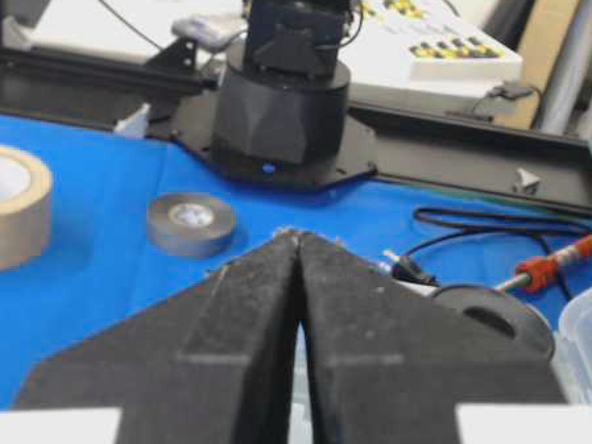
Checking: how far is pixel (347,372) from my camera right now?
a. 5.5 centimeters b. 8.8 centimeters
b
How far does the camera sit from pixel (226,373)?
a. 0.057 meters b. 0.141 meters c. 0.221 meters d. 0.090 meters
d
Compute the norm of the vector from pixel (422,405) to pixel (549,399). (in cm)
1.2 centimeters
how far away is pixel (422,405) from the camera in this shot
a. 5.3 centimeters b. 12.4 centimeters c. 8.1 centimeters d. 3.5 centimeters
c
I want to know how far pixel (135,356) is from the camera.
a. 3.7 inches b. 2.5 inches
a
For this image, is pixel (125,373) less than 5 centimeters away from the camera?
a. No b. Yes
a
